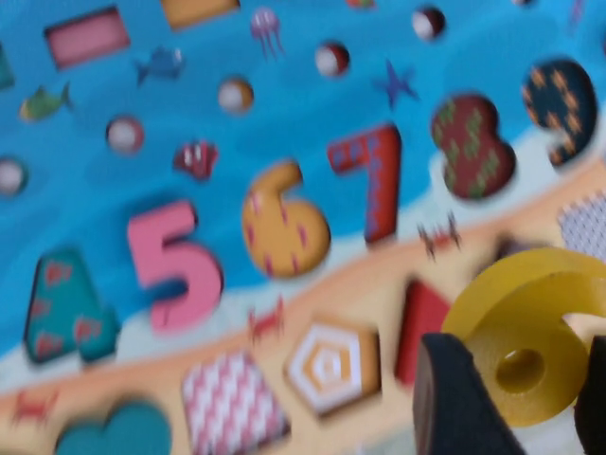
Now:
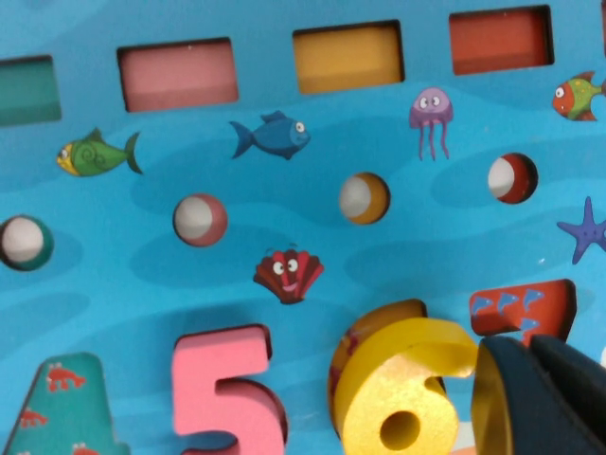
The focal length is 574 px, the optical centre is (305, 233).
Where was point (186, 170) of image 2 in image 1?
[105, 101]
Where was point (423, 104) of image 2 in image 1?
[258, 22]
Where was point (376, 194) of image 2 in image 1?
[244, 91]
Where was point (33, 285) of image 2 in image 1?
[20, 204]
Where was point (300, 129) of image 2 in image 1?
[177, 54]
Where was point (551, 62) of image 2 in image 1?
out of view
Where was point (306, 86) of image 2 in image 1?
[174, 27]
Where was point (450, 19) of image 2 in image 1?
out of view
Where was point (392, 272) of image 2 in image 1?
[268, 142]
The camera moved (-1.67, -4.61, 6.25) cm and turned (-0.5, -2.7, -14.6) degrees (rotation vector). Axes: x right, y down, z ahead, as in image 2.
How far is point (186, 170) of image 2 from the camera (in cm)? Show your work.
In image 1: (105, 101)
Lens distortion: small
With the camera's turn undone = (105, 101) rotated by (0.5, 2.7, 14.6) degrees = (174, 55)
Shift in y = 55 - 170 = -115 px
Pixels from centre = 55 - 233 = -178 px
Depth = (focal length × move down - pixels from centre × move ahead) / shift = (574 × (-4.61) - (-178) × 6.25) / (-115) = (-2646.14 - (-1112.5)) / (-115) = -1533.64 / (-115) = 13.3 cm
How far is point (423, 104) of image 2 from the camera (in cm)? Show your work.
In image 1: (258, 22)
Lens distortion: small
With the camera's turn undone = (258, 22) rotated by (0.5, 2.7, 14.6) degrees = (340, 15)
Shift in y = 15 - 104 = -89 px
Pixels from centre = 15 - 233 = -218 px
Depth = (focal length × move down - pixels from centre × move ahead) / shift = (574 × (-4.61) - (-218) × 6.25) / (-89) = (-2646.14 - (-1362.5)) / (-89) = -1283.64 / (-89) = 14.4 cm
